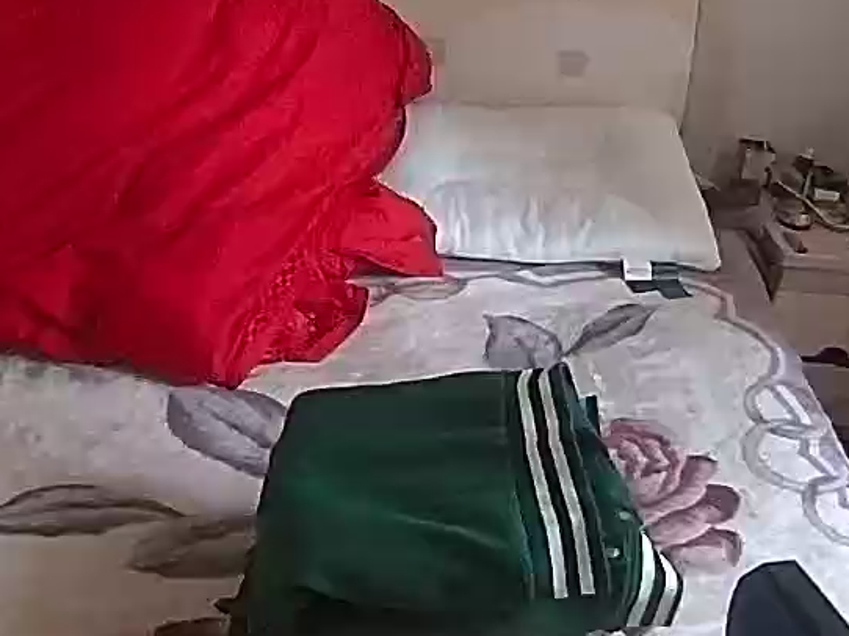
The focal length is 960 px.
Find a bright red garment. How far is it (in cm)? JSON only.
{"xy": [97, 157], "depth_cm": 113.5}
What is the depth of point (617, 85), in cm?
162.9
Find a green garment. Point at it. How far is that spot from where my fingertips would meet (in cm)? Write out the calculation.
Where the fingertips would meet: at (322, 534), depth ≈ 13.1 cm
Green garment: at (428, 517), depth ≈ 70.9 cm
Ahead = object depth - fingertip depth = 70.9 - 13.1 = 57.8 cm
Right of the fingertips ≈ 7.9 cm
Down from the fingertips ≈ 14.1 cm
Straight-line distance = √(ahead² + right² + down²) = √(57.8² + 7.9² + 14.1²) = 60.0 cm
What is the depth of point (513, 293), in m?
1.261
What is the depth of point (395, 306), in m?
1.216
